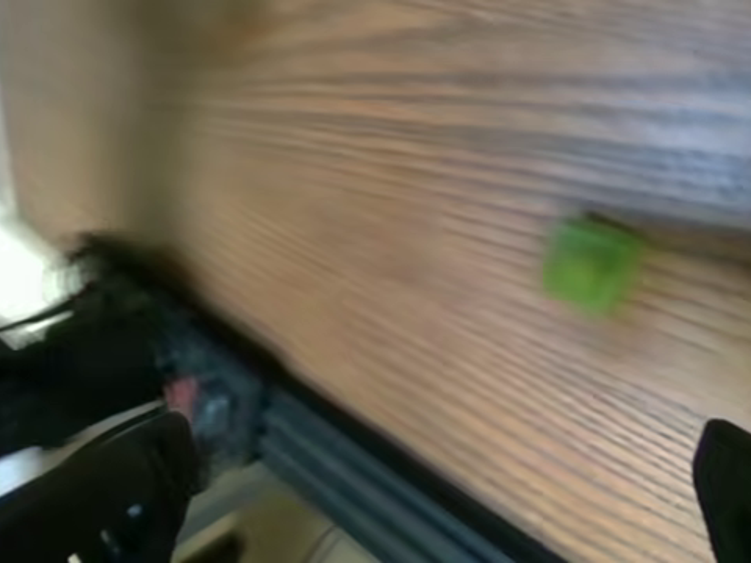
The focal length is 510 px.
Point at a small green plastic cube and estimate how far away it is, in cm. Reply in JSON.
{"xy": [593, 255], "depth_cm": 18.7}
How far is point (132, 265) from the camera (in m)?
0.393
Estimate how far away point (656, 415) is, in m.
0.194
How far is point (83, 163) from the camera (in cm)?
41.8
